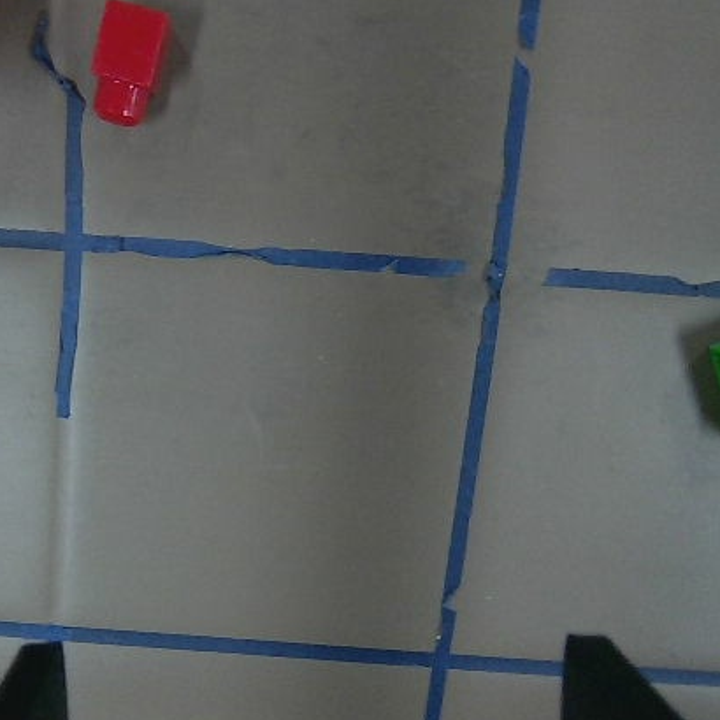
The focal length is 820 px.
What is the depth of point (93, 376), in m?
0.473
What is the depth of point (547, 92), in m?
0.439
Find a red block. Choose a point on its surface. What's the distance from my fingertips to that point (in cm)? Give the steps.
Where the fingertips would meet: pixel (309, 657), depth: about 16.0 cm
Red block: pixel (130, 55), depth: about 40.8 cm
Forward = object depth - fingertip depth = 40.8 - 16.0 = 24.8 cm
Right of the fingertips: about -7.1 cm
Down from the fingertips: about -21.2 cm
Total distance = sqrt(forward^2 + right^2 + down^2) = sqrt(24.8^2 + (-7.1)^2 + (-21.2)^2) = 33.4 cm
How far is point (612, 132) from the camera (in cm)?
44.3
